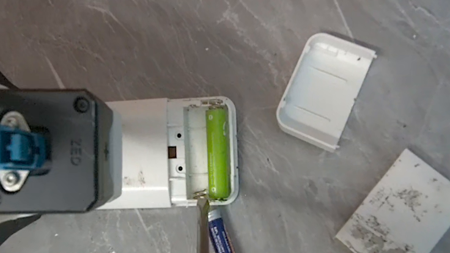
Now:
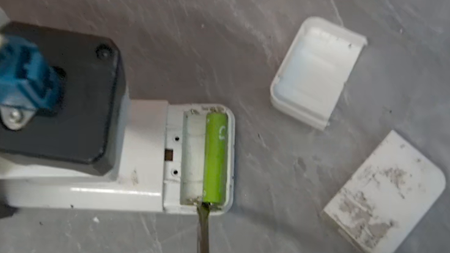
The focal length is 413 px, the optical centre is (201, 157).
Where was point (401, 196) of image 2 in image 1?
[416, 219]
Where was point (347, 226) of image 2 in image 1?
[360, 252]
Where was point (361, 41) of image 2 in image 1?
[370, 54]
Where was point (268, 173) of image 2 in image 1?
[279, 198]
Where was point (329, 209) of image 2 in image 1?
[341, 236]
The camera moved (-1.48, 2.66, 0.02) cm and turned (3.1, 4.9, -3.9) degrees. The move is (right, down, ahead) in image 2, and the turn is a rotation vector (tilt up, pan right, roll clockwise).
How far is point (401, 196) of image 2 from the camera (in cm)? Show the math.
Same point in image 1: (416, 219)
Lens distortion: small
Without the rotation = (416, 219) rotated by (-3.1, -4.9, 3.9) degrees = (370, 252)
Shift in y = 252 - 196 = 56 px
Pixels from centre = 252 - 157 = 95 px
Depth = (focal length · move down - pixels from centre · move ahead) / shift = (413 · 2.66 - 95 · 0.02) / 56 = (1098.58 - 1.9) / 56 = 1096.68 / 56 = 19.6 cm
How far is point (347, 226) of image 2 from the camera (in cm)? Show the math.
Same point in image 1: (360, 252)
Lens distortion: small, but non-square pixels can throw off triangulation
Estimated depth ≈ 19.9 cm
